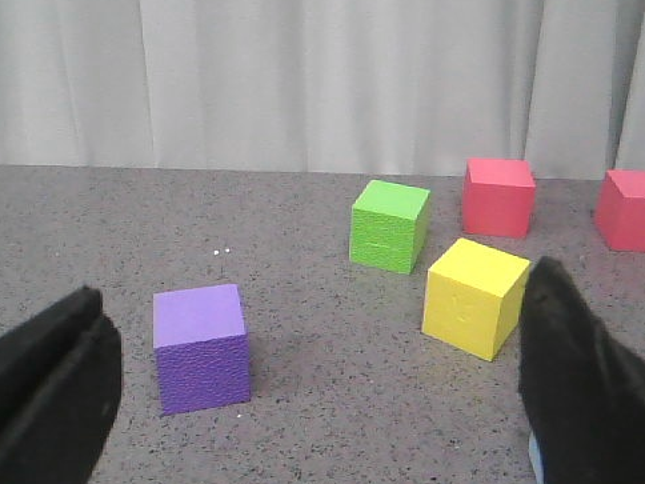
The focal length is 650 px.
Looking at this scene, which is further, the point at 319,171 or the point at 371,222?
the point at 319,171

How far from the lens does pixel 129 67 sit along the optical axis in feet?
2.40

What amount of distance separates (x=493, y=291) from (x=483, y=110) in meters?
0.33

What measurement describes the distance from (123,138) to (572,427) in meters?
0.75

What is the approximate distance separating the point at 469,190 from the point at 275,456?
33.2cm

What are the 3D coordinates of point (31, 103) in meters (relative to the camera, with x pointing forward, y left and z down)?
(0.761, 0.338, -0.161)

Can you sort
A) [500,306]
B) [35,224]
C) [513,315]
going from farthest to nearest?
1. [35,224]
2. [513,315]
3. [500,306]

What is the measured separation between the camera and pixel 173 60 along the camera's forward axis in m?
0.72

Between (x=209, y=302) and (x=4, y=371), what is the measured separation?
15.69 inches

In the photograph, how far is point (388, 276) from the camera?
23.74 inches

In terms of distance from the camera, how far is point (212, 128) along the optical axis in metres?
0.76

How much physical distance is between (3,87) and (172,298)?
1.439 ft

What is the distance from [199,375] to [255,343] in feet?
0.27

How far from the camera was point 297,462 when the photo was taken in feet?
1.41

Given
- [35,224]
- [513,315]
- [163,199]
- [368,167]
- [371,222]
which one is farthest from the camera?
[368,167]

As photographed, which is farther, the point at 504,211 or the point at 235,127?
the point at 235,127

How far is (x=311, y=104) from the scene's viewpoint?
0.75 m

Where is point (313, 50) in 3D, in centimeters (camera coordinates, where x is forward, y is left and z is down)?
(71.7, 1.0, -21.4)

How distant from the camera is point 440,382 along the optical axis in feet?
1.61

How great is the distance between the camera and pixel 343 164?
785 mm

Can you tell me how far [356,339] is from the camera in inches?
20.89

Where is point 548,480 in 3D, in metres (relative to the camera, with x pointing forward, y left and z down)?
(0.099, -0.033, 0.035)
